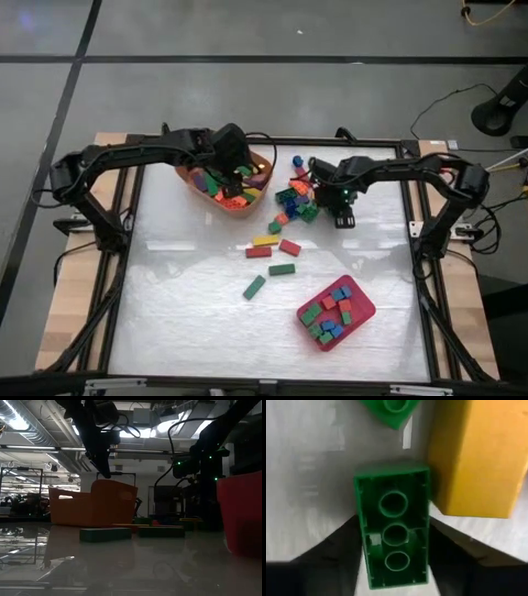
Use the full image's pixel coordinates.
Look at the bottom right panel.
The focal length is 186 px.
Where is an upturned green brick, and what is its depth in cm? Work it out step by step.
Location: (394, 531)
Edge pixels: (360, 528), (428, 521)
Size in the image = sqrt((428 - 360)**2 + (528 - 521)**2) = 68 px
Actual size ~ 3.0 cm
Depth = focal length * actual size / size in the image = 186 * 3.0 / 68 = 8.2 cm
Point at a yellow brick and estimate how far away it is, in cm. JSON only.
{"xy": [485, 447], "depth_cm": 6.4}
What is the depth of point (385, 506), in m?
0.081
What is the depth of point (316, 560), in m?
0.058
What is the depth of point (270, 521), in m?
0.105
